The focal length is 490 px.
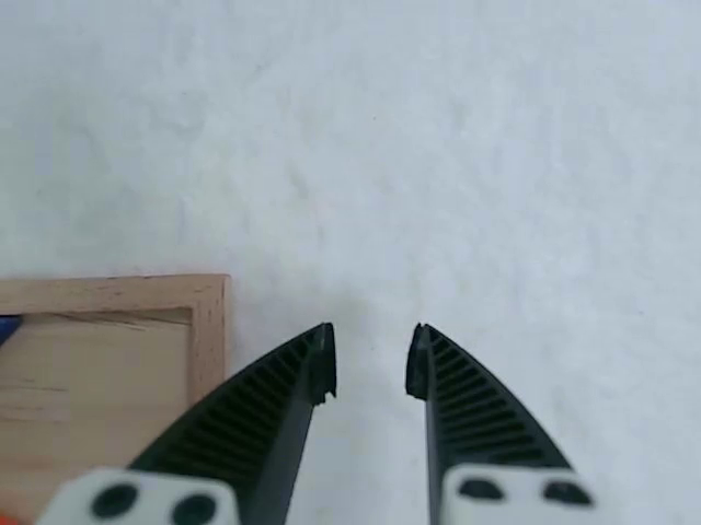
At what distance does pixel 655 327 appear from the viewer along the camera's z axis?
0.500ft

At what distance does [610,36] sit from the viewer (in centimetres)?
15.6

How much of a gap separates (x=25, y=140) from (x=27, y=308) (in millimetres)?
51

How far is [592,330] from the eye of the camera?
15.2 cm

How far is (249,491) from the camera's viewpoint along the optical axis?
0.265ft

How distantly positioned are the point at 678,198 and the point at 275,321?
0.428 feet

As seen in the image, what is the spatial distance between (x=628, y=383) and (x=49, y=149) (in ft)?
0.625

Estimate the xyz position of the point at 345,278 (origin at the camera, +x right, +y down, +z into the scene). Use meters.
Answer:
(-0.005, 0.005, 0.152)

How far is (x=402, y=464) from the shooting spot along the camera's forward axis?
0.151m

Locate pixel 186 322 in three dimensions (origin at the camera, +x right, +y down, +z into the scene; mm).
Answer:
(-52, 18, 148)

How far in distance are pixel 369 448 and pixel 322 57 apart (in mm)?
121

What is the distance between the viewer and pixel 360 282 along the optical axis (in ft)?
0.497

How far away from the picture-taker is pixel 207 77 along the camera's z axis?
0.153 metres

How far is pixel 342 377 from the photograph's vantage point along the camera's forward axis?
151 millimetres

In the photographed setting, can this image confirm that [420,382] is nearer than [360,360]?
Yes

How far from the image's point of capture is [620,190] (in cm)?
15.4

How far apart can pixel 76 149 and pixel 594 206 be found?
16.0cm

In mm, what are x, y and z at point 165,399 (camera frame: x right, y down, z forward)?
(-58, 41, 147)

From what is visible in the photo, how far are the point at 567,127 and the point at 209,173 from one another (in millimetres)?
112

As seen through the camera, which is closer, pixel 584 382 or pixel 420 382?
pixel 420 382
